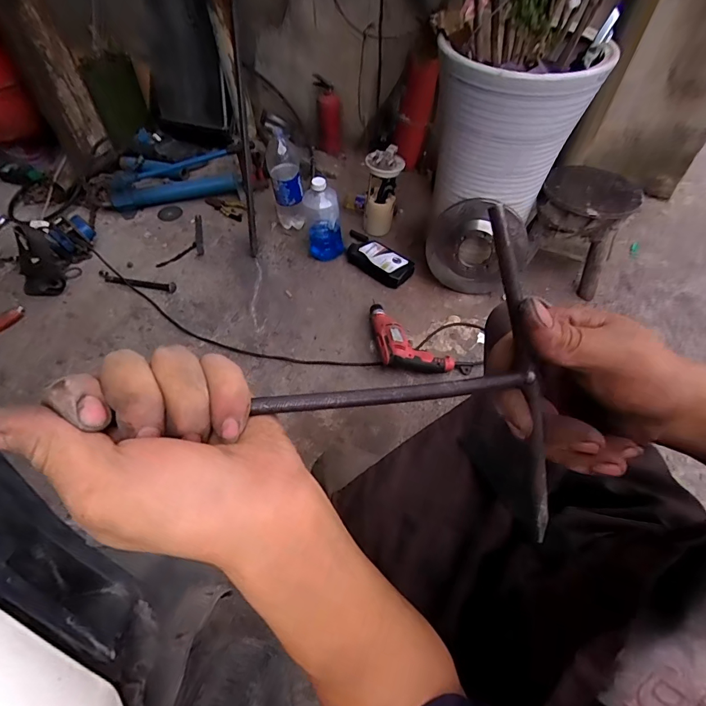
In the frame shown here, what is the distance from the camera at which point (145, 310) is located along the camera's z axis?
1.228 meters

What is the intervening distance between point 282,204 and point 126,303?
584mm

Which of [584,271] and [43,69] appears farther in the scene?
[43,69]

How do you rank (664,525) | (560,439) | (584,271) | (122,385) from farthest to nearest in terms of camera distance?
(584,271)
(664,525)
(560,439)
(122,385)

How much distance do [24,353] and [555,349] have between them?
4.453 ft

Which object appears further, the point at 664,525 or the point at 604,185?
the point at 604,185

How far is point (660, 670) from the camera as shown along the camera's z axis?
19.5 cm

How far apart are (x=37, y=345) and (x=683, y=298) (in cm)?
188.1

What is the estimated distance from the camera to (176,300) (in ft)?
4.074

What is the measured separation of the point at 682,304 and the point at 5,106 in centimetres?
233.9

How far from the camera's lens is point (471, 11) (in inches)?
32.58

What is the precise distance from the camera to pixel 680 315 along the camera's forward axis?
46.38 inches

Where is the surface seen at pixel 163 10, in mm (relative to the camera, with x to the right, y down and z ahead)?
(-670, -1209, 1428)

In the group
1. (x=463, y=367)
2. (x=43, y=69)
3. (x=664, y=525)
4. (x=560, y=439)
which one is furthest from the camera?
(x=43, y=69)

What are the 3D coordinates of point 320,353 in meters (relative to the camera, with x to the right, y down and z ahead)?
(-0.092, 0.002, 1.131)

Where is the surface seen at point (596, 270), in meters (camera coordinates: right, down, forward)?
(0.683, -0.233, 1.135)

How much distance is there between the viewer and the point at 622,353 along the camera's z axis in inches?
7.99

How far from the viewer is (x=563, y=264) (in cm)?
121.1

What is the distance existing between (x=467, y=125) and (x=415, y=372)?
61.6 cm

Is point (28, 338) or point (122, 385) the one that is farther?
point (28, 338)

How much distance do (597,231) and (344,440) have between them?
872 millimetres

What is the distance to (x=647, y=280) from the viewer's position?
127.0cm

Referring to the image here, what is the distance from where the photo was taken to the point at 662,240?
1378mm
